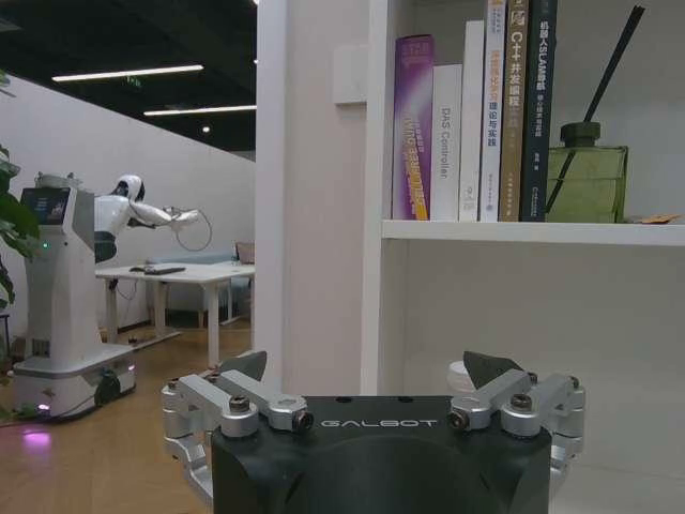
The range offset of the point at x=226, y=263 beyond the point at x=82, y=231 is 1.78 m.
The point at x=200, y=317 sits 4.19 m from the camera.
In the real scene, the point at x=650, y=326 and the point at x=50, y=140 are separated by 3.91 m, point to point.
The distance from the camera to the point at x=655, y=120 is 0.55 m.
